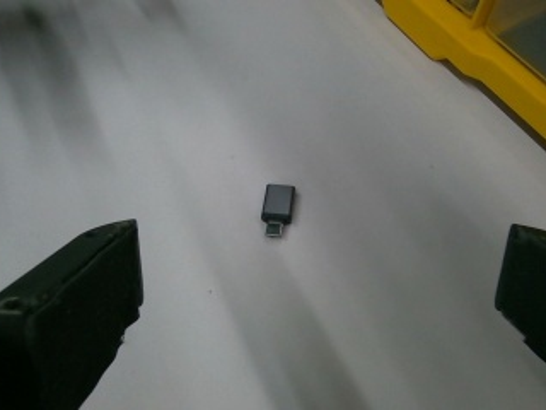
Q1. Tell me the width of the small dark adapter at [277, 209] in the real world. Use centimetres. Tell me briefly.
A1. Side to side, the width of the small dark adapter at [277, 209] is about 1.4 centimetres.

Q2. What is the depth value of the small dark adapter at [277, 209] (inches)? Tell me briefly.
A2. The camera sees the small dark adapter at [277, 209] at a depth of 7.1 inches.

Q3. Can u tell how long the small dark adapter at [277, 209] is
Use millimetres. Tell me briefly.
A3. Along its longest axis, the small dark adapter at [277, 209] measures 26 millimetres.

